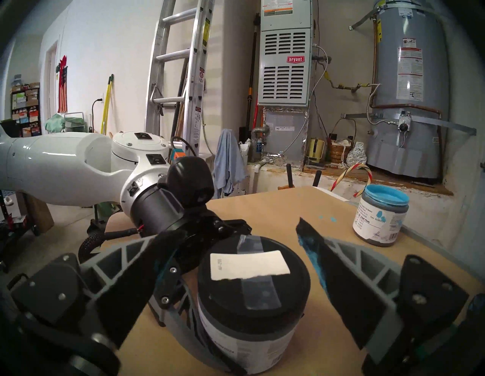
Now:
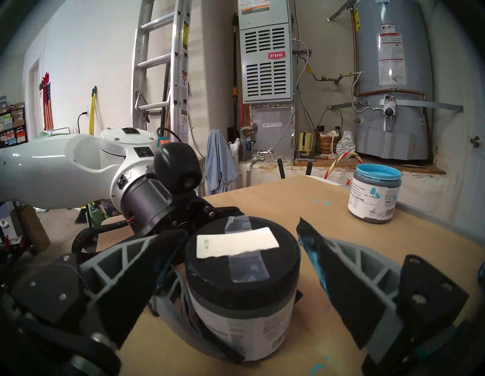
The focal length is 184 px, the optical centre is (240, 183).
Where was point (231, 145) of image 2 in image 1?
[242, 145]
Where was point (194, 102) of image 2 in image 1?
[209, 99]
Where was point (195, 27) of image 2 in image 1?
[216, 24]
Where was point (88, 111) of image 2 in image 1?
[103, 99]
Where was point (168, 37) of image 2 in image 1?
[189, 32]
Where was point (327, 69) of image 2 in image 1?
[345, 75]
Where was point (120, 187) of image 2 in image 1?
[131, 194]
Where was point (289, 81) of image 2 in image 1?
[306, 87]
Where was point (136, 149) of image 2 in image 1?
[148, 155]
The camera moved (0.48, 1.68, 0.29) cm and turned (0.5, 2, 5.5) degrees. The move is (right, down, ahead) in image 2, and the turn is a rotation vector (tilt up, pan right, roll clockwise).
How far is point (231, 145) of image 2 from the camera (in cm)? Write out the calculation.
In image 1: (242, 145)
Lens distortion: small
Without the rotation = (242, 145) rotated by (-0.5, -2, -5.5) degrees = (232, 147)
Shift in y = 147 − 145 = 2 px, too small to triangulate
Depth by eye ≈ 148.9 cm
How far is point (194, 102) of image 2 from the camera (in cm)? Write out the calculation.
In image 1: (209, 99)
Lens distortion: small
Without the rotation = (209, 99) rotated by (-0.5, -2, -5.5) degrees = (195, 104)
Shift in y = 104 − 102 = 2 px, too small to triangulate
Depth by eye ≈ 138.7 cm
